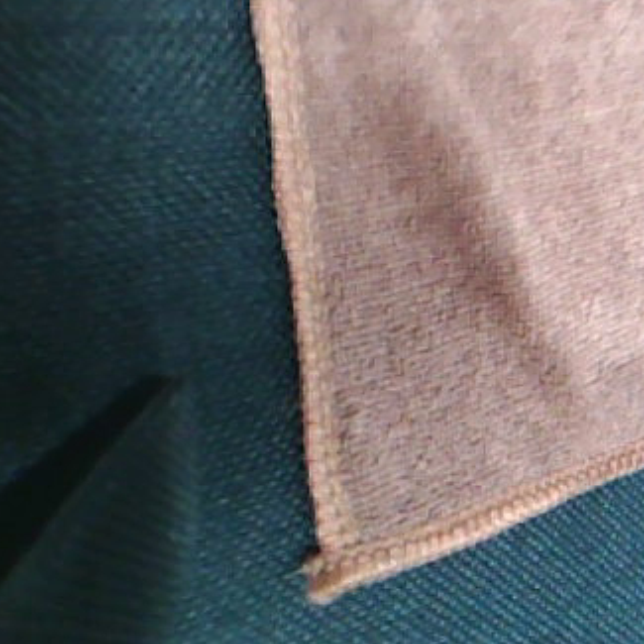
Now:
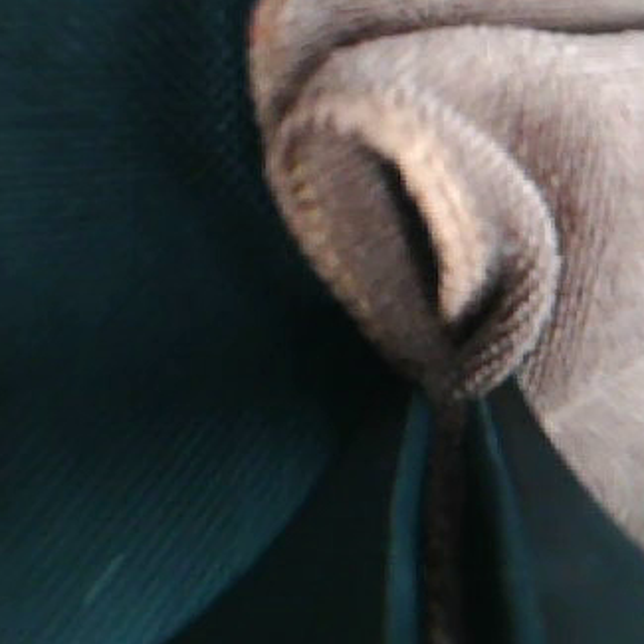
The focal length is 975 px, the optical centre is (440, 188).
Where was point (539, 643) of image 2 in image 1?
on the gripper
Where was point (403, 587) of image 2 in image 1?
on the gripper
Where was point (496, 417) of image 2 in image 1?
on the gripper
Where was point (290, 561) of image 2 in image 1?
on the gripper
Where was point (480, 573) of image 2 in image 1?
on the gripper
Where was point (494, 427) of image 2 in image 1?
on the gripper
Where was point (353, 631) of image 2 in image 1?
on the gripper
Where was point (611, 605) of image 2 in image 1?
on the gripper
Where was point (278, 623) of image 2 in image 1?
on the gripper
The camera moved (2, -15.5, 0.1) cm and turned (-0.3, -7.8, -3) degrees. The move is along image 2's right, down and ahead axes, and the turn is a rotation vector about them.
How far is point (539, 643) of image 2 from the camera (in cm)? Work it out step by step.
Same point in image 1: it moves with the camera, so can't triangulate
Depth ≈ 6.6 cm
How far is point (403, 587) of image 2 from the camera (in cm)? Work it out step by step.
Same point in image 1: it moves with the camera, so can't triangulate
Depth ≈ 7.7 cm
